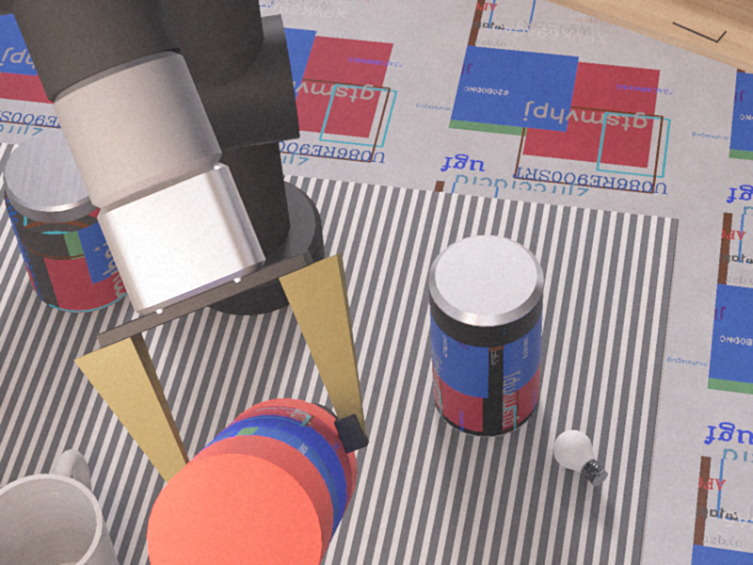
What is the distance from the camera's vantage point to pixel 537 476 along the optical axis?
3.463 feet

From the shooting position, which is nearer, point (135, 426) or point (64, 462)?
point (135, 426)

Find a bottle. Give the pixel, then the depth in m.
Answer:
[258, 492], 0.594 m

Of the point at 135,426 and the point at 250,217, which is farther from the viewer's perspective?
the point at 250,217

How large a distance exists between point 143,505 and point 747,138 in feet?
4.755

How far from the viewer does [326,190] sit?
47.49 inches

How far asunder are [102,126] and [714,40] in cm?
184.3

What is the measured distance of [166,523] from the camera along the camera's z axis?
0.598 meters

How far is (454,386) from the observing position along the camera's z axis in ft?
3.408

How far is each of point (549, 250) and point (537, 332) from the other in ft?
0.514

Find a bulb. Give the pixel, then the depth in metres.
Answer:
(579, 456), 1.040 metres

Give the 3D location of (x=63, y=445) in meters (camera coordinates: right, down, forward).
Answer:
(-0.195, 0.101, 1.086)

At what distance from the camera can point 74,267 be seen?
1.106m

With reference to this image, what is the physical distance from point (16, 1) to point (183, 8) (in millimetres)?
286

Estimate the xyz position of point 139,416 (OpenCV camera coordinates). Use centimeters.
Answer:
(-9.6, 5.4, 70.7)

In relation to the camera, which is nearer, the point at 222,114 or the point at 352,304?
the point at 222,114

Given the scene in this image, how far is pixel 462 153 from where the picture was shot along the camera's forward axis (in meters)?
2.328

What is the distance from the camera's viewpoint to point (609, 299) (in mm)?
1135

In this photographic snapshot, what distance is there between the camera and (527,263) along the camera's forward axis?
1.001 metres
